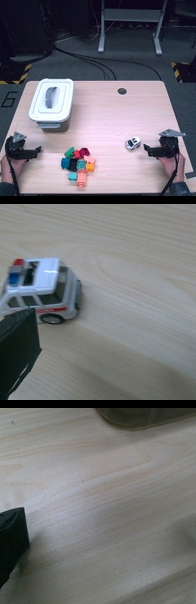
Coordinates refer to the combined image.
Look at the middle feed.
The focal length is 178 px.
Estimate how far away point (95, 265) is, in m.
0.168
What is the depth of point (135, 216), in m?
0.200
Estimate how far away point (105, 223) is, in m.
0.197
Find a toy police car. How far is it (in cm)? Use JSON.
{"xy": [37, 290], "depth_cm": 11.7}
